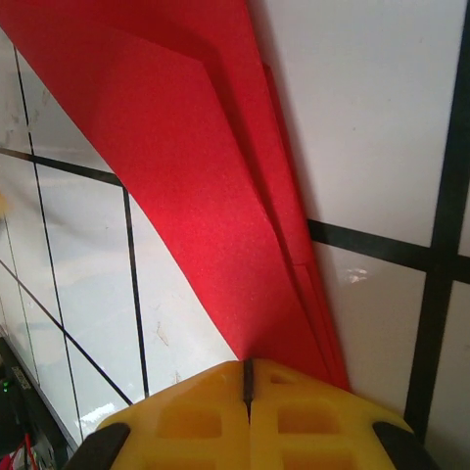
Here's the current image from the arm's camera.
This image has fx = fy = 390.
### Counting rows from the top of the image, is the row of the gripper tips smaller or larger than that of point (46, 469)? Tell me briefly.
The row number is smaller for the gripper tips.

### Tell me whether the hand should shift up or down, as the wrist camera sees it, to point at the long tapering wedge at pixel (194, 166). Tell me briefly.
Up, as the camera sees it.

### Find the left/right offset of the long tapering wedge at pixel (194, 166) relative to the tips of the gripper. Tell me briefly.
1.2 cm to the left, more or less.

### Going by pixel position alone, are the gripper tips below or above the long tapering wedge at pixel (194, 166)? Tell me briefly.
In the photo, the gripper tips are below the long tapering wedge at pixel (194, 166).

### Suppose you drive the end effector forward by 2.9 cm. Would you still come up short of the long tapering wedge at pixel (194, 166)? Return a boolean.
False

